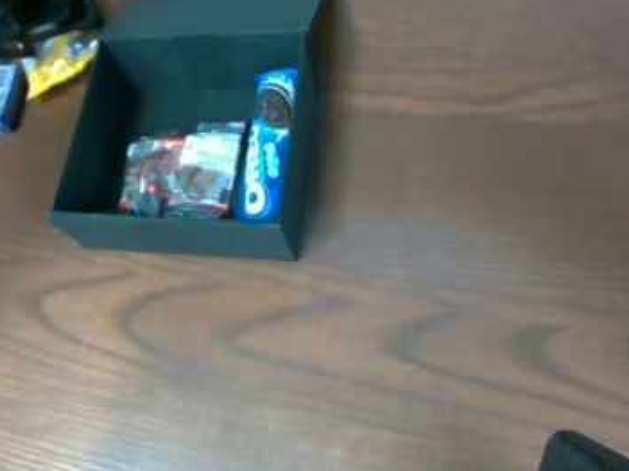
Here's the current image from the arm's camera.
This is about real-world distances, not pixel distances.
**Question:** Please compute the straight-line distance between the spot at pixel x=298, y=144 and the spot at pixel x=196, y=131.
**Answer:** 118 mm.

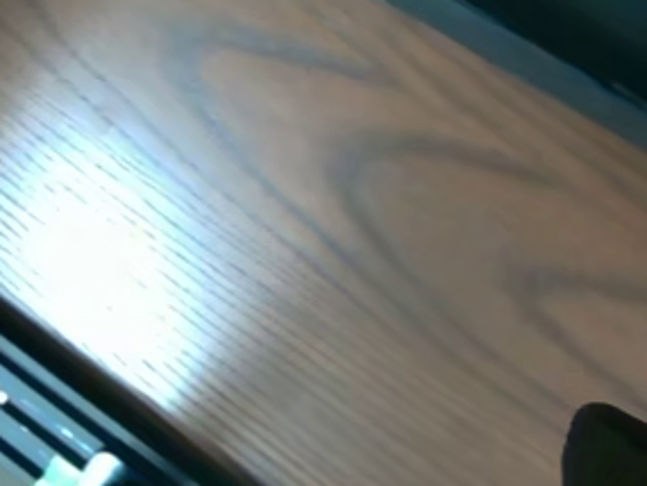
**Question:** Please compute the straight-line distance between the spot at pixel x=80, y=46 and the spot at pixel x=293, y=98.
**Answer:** 109 mm.

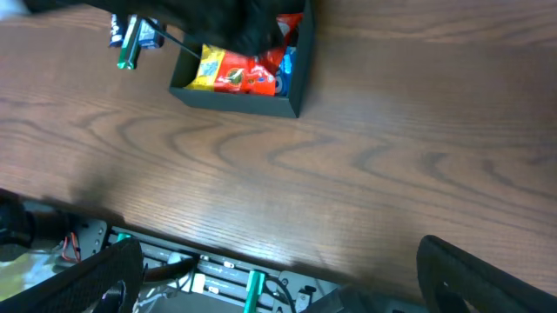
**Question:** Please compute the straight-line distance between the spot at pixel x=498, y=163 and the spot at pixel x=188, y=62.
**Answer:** 489 mm.

